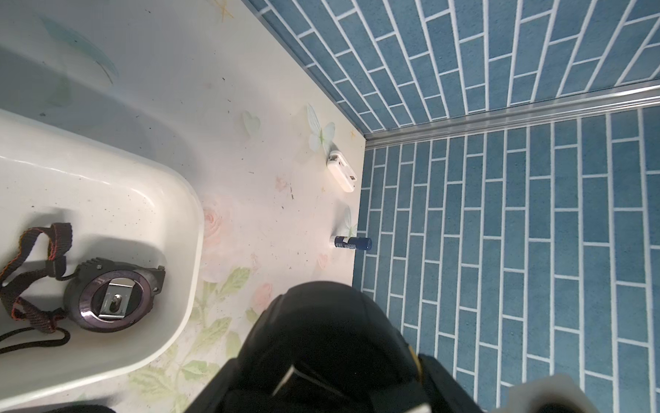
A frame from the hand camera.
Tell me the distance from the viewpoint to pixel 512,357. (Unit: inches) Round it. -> 19 inches.
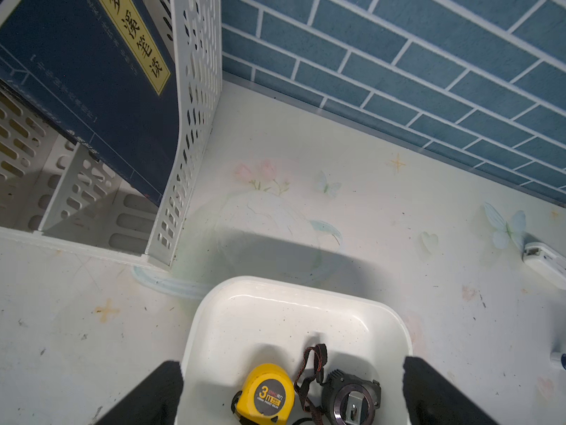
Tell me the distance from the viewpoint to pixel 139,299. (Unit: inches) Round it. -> 11 inches.
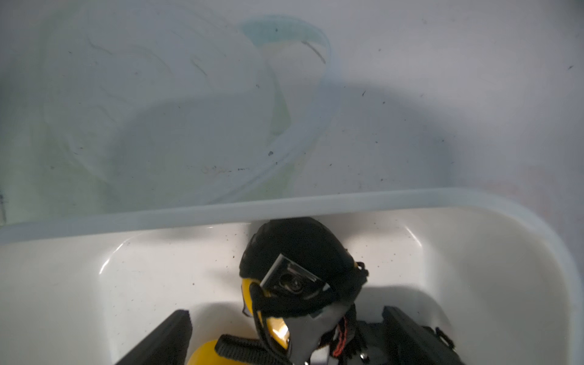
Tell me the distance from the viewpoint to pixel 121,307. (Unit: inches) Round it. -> 5 inches.
